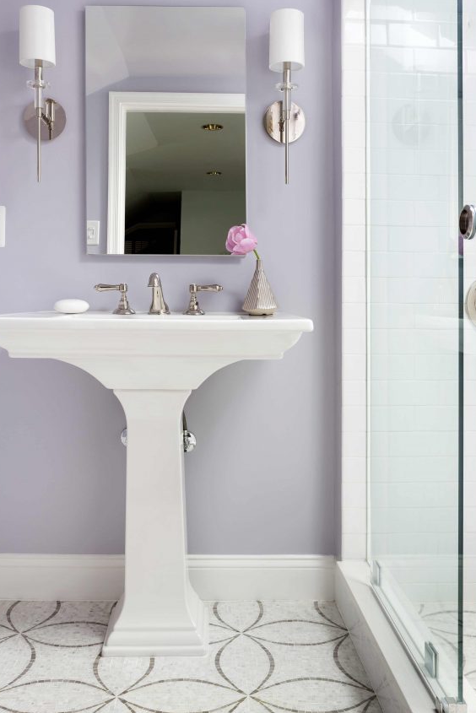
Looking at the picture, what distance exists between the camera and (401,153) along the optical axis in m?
1.48

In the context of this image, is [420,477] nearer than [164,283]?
Yes

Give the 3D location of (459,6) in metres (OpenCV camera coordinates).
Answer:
(0.39, -0.61, 1.09)

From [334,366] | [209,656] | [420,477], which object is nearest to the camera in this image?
[420,477]

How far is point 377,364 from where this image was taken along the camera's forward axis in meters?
1.77

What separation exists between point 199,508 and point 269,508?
0.71 feet

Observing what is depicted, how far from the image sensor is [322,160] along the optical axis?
1946 millimetres

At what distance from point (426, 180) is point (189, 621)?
48.6 inches

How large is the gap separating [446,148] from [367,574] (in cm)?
123

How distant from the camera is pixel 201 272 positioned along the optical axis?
196 centimetres

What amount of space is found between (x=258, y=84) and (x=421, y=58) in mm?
715

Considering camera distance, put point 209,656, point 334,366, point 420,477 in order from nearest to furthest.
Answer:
point 420,477
point 209,656
point 334,366

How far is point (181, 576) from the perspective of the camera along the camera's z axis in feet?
5.61

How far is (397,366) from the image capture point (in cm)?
158

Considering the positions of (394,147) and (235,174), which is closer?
(394,147)

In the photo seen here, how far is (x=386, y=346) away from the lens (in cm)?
166

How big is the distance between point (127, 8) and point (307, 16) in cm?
56

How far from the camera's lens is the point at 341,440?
194 centimetres

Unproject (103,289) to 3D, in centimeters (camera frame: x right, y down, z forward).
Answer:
(-40, -20, 188)

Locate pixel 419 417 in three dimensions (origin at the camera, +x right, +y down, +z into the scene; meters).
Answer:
(0.39, 0.13, 1.39)

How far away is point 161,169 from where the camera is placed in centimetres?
189

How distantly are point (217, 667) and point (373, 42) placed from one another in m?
1.70
